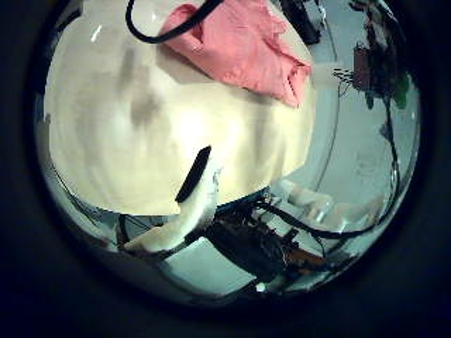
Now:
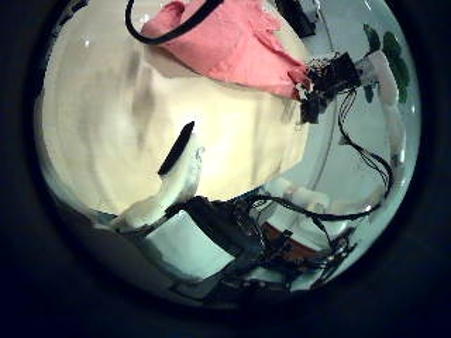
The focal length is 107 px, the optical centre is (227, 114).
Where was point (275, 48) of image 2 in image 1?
[282, 52]
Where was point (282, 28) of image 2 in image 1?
[287, 30]
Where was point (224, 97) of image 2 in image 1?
[234, 101]
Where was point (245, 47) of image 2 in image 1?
[255, 52]
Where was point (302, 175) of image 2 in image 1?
[304, 177]
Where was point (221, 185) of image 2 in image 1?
[230, 187]
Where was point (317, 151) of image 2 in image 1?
[320, 153]
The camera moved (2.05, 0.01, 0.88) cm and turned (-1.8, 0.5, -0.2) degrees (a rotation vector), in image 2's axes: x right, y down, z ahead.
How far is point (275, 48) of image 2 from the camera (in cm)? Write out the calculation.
Match in image 1: (282, 52)
Lens distortion: too large to triangulate
Depth ≈ 28.6 cm
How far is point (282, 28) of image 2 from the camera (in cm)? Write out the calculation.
Match in image 1: (287, 30)
Lens distortion: too large to triangulate
Depth ≈ 34.3 cm
